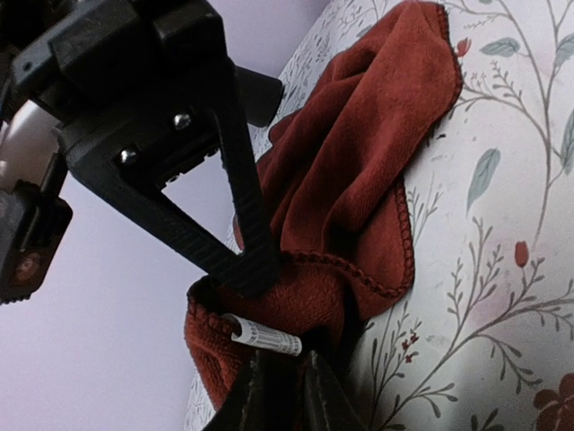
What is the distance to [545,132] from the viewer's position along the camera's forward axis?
0.243ft

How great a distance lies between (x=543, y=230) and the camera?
0.069 metres

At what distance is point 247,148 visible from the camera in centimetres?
9.8

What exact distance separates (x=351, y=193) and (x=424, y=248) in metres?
0.049

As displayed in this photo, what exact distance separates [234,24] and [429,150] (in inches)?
23.32

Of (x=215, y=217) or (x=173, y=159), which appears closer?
(x=173, y=159)

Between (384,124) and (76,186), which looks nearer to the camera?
(384,124)

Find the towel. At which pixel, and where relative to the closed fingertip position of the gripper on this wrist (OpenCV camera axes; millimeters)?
[358, 180], offset (37, -67, 57)

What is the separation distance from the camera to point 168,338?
1.790 feet

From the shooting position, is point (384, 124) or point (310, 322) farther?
point (384, 124)

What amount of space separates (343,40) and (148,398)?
691 millimetres

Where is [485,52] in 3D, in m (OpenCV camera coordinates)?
(0.091, -0.072, 0.105)

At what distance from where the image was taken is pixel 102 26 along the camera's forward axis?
63mm

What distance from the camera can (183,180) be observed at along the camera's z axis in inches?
24.61

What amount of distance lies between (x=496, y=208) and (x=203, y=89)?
0.108 metres

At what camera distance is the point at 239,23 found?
1.834 feet

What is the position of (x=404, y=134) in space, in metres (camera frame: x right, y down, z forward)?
(0.053, -0.034, 0.126)

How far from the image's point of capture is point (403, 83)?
4.87 inches
